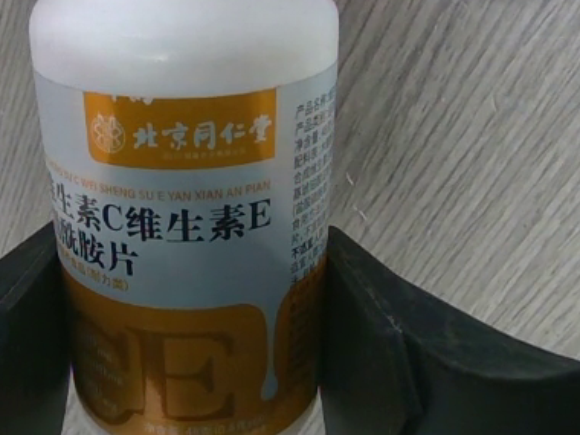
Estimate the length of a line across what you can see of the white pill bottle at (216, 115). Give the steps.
Actual size ≈ 4.5 cm
Edge pixels: (43, 136), (334, 101)
Size in pixels = sqrt((334 - 43)^2 + (136 - 101)^2) = 293 px
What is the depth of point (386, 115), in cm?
15.6
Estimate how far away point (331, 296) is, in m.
0.116
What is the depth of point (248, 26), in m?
0.088
